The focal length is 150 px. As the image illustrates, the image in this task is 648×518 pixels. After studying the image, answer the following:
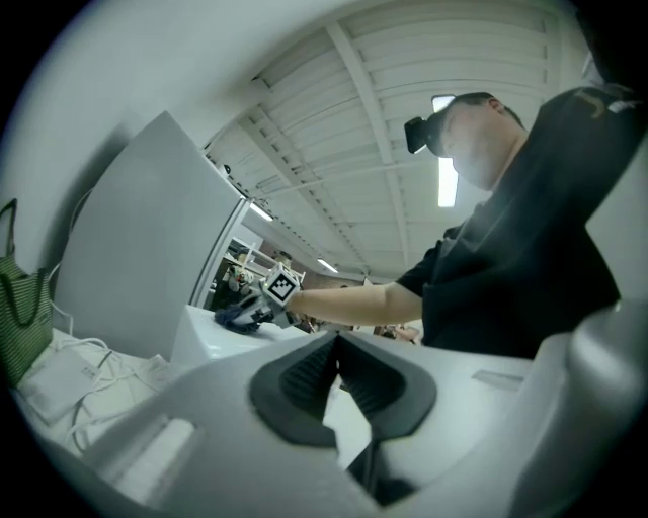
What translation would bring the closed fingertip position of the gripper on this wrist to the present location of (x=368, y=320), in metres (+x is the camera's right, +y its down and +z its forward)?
(0.092, 0.104, 0.242)

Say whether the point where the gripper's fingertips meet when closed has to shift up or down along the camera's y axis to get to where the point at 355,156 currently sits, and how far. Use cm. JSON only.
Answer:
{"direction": "up", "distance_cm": 126.0}

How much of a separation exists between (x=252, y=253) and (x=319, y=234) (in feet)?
5.392

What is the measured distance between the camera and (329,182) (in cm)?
217.5

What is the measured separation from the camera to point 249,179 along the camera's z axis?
2560mm

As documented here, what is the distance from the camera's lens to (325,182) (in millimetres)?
2196

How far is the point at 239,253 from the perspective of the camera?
9.928 ft

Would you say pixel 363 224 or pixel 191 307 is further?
pixel 363 224

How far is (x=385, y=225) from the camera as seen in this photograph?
2690 mm

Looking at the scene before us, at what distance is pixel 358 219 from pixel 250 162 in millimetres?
2148

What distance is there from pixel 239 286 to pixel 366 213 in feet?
7.415

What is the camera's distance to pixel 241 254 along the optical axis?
2.999 metres

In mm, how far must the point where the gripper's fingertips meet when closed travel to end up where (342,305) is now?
264

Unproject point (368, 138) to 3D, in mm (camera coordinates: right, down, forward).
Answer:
(436, -1270, 1373)

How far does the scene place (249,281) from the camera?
5.925ft

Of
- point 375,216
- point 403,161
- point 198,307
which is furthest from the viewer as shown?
point 375,216

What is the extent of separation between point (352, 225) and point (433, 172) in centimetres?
180.3

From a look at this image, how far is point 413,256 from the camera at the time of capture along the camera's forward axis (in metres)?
3.419

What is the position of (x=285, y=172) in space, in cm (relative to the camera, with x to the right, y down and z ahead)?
(-62.2, -123.6, 204.6)

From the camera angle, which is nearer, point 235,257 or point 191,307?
point 191,307

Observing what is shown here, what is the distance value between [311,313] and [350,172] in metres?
1.724

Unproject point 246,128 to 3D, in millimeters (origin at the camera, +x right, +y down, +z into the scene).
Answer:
(-1002, -1585, 1441)

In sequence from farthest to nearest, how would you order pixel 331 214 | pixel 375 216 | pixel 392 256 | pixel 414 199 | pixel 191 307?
pixel 392 256 → pixel 331 214 → pixel 375 216 → pixel 414 199 → pixel 191 307

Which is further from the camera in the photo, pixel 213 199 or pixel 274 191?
pixel 274 191

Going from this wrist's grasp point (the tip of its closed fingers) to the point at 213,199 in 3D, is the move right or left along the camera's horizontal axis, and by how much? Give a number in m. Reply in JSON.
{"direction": "left", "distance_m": 0.475}

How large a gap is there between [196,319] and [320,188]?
95.63 inches

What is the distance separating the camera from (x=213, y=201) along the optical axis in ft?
1.711
